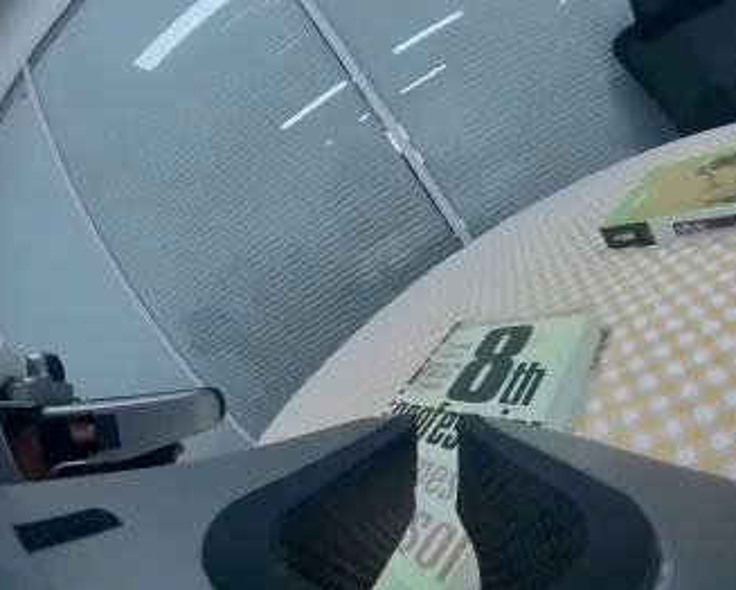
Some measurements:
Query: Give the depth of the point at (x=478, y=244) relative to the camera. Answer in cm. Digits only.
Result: 73.8
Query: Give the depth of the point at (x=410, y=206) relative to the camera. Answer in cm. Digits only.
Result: 97.6
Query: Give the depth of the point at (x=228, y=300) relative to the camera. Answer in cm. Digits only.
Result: 114.3
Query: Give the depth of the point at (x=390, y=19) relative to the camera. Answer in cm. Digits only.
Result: 80.7
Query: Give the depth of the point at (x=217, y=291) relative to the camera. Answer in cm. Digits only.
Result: 113.8
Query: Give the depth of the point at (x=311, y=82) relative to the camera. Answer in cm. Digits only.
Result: 89.8
